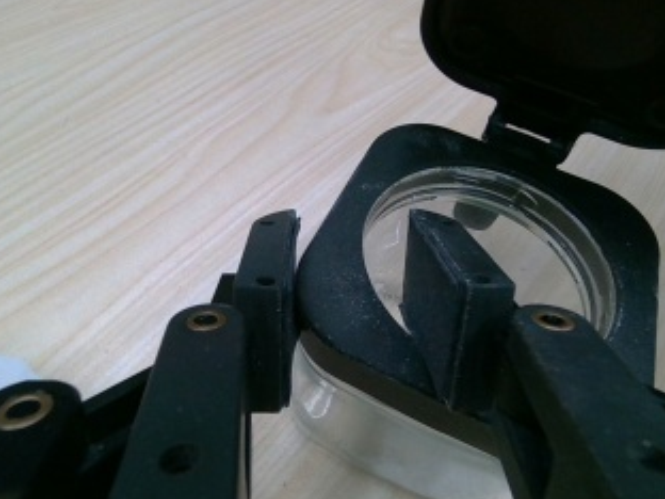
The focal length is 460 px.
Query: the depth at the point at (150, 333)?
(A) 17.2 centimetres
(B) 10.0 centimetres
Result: (A)
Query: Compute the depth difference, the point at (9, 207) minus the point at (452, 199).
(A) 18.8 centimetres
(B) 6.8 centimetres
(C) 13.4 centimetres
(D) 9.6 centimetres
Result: (B)
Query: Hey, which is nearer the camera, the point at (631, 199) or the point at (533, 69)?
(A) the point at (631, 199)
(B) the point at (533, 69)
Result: (B)
